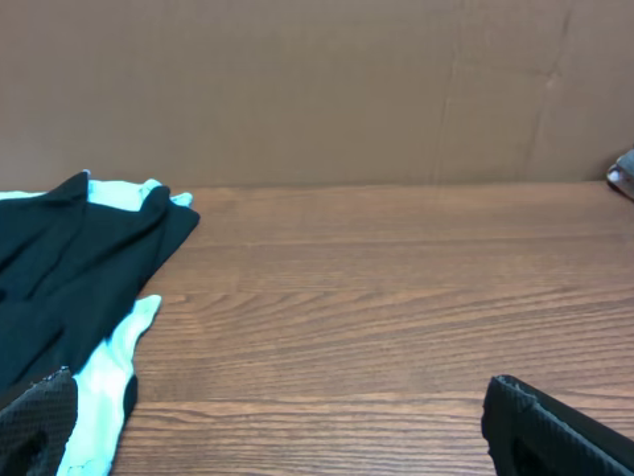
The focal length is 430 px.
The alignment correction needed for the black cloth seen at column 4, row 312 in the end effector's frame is 0.211 m left and 0.120 m down.
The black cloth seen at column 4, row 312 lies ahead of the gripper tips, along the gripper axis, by 0.194 m.
